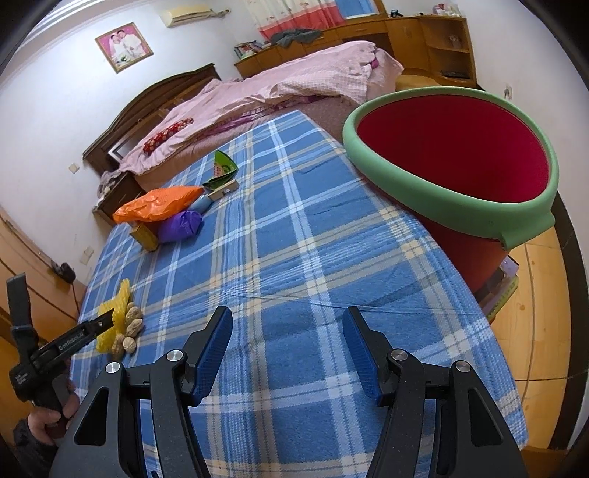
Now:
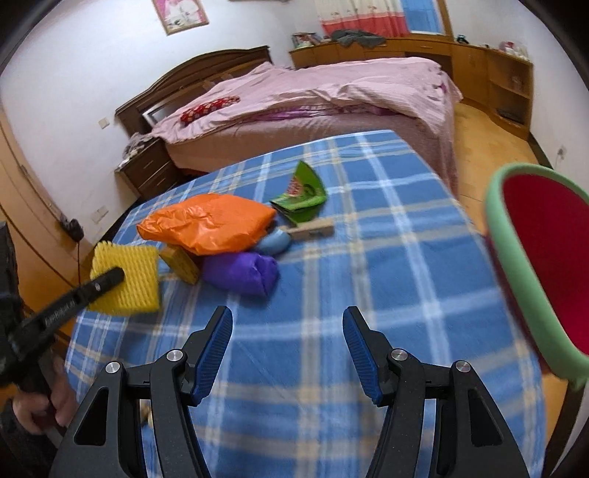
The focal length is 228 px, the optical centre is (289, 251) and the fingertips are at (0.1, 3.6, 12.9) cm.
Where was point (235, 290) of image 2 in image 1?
[177, 239]
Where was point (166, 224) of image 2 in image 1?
[131, 208]
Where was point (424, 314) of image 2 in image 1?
[291, 212]
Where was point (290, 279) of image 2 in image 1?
[209, 222]
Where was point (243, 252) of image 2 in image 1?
[178, 212]
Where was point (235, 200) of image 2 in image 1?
[176, 187]
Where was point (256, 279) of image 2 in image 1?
[185, 224]
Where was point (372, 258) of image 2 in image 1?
[258, 192]
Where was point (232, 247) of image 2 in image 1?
[171, 210]
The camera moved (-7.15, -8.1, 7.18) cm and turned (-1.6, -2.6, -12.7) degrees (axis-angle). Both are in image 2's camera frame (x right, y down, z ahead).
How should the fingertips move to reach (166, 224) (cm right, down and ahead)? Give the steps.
Same point in image 1: (131, 208)
Lens distortion: too large to triangulate
Estimated depth ≈ 17.4 cm
Right of the camera ≈ -10.5 cm
Down from the camera ≈ -2.3 cm
Offset = (right, down, depth) - fingertips = (-10.5, -2.3, 17.4) - (0.1, 3.6, 12.9) = (-10.6, -5.9, 4.5) cm
Would the fingertips close on that exact spot? no
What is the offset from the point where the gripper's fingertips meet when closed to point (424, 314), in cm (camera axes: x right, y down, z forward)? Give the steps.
Same point in image 1: (291, 212)
Lens distortion: too large to triangulate
Estimated depth ≈ 12.8 cm
Right of the camera ≈ 9.0 cm
Down from the camera ≈ 4.2 cm
Offset = (right, down, depth) - fingertips = (9.0, 4.2, 12.8) - (0.1, 3.6, 12.9) = (8.9, 0.6, -0.1) cm
Would the fingertips close on that exact spot? no
